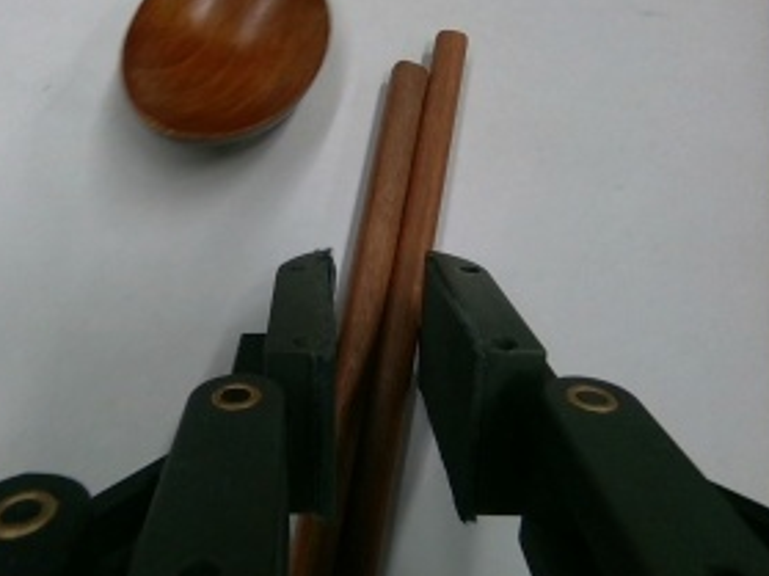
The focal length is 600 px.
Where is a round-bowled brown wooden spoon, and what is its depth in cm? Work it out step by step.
Pixel: (227, 31)
Edges: (125, 38), (326, 38)
Apparent size = 326 − 125 = 201 px
True size ≈ 4.2 cm
Distance from the camera = focal length × true size ÷ apparent size = 600 × 4.2 ÷ 201 = 12.5 cm
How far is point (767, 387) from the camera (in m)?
0.12
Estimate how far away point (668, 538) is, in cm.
4.9
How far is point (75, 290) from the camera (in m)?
0.12
